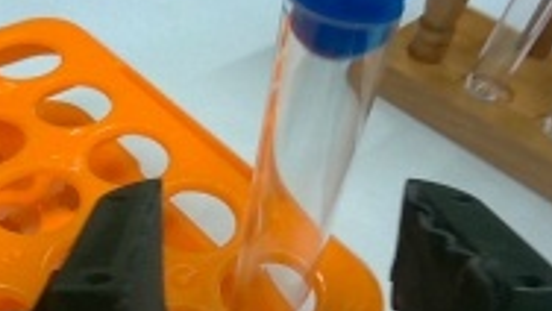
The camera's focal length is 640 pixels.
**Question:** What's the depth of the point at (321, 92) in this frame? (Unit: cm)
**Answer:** Its depth is about 8 centimeters.

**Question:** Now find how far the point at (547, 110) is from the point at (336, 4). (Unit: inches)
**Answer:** Around 7 inches, point to point.

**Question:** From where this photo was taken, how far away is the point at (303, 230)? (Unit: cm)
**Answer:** Approximately 10 centimeters.

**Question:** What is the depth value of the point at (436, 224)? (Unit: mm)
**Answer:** Roughly 88 millimeters.

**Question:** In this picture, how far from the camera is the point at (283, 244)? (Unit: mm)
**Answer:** Depth: 102 millimeters.

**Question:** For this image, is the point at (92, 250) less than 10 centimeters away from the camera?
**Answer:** Yes

